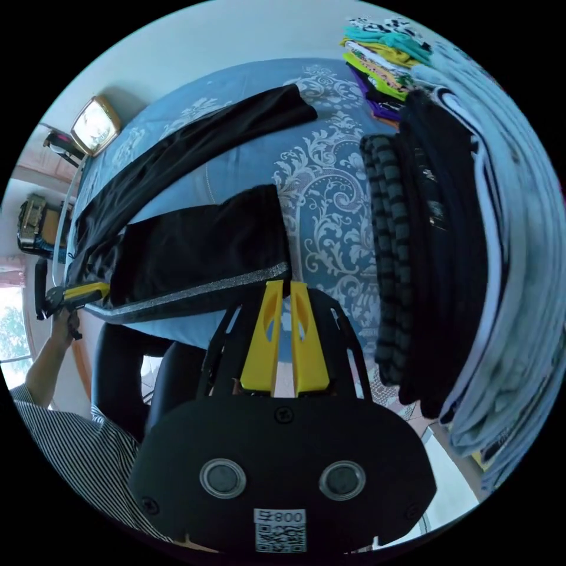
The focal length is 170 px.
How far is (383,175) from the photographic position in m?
0.22

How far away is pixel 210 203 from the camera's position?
0.35 metres

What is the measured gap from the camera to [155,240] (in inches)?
13.73

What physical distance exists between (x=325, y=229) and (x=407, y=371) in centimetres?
30.0

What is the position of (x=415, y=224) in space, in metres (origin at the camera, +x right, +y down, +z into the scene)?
(0.197, -0.097, 0.196)

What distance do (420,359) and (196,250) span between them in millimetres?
468

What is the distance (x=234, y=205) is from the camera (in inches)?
12.87

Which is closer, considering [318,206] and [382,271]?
[382,271]

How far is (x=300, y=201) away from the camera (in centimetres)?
31.9

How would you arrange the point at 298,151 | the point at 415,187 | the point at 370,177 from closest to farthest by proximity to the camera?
the point at 415,187 → the point at 370,177 → the point at 298,151

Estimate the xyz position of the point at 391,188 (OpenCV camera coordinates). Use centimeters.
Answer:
(17.4, -16.5, 21.3)

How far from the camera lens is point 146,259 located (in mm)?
344

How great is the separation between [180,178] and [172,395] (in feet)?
1.92

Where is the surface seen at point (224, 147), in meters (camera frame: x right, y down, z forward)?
(-0.167, -0.381, 0.335)

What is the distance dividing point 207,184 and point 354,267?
15.88 inches

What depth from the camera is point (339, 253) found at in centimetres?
31.0

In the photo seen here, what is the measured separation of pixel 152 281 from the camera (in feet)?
1.08

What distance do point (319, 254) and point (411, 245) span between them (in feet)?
0.55

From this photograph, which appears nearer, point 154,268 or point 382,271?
point 382,271

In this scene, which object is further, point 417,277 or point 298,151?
point 298,151

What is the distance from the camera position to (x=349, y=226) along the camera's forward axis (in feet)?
1.01

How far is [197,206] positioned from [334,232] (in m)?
0.33

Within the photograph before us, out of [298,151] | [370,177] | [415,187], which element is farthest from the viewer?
[298,151]
